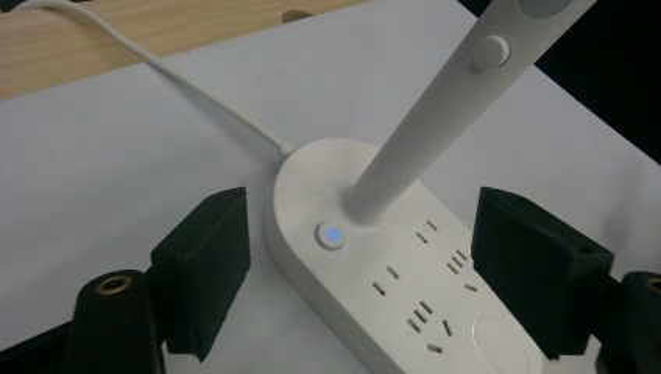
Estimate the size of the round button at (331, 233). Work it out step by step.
Actual size ≈ 1.4 cm
Opposite edges: (331, 222), (331, 248)
Size in pixels = 248 − 222 = 26 px
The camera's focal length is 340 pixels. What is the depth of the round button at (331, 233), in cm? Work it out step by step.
Depth = focal length × actual size / size in pixels = 340 × 1.4 / 26 = 18.3 cm
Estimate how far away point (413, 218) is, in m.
0.201
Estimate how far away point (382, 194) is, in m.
0.164
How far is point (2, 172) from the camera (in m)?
0.166
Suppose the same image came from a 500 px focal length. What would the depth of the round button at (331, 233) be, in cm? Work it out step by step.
Depth = focal length × actual size / size in pixels = 500 × 1.4 / 26 = 26.9 cm
